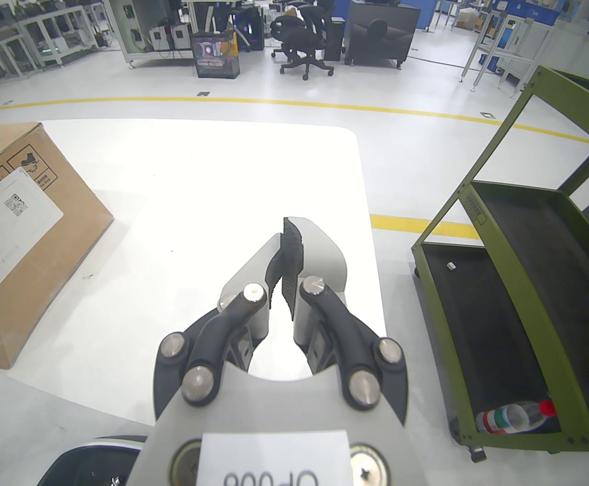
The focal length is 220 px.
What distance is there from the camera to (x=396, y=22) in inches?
92.68

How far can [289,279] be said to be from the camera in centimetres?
11.8

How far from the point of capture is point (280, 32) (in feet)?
7.99

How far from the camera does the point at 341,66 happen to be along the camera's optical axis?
8.904 feet

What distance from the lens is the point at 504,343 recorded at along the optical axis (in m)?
0.69

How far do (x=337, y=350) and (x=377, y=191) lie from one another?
1.41 metres

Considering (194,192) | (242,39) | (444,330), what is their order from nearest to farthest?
(194,192), (444,330), (242,39)

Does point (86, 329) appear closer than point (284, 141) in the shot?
Yes

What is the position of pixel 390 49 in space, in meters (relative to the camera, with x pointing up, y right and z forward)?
(2.335, 1.326, 2.576)

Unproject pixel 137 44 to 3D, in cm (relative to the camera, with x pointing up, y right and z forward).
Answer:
(259.8, -199.7, 278.0)

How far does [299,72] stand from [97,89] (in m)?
2.42

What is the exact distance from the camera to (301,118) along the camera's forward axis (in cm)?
190.1

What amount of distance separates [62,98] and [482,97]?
16.039 ft

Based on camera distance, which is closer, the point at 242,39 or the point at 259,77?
the point at 259,77

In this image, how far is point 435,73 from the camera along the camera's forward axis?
2682mm

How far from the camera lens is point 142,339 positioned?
247 millimetres

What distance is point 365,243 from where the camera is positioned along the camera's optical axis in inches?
12.73

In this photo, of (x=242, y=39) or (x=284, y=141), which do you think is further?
(x=242, y=39)

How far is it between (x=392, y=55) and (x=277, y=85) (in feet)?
5.31

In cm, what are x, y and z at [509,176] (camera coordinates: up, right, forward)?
(42.0, 160.5, 143.4)

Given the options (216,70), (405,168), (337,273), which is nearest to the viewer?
(337,273)

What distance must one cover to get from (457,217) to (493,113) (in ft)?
6.12

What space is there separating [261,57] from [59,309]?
375.3 centimetres
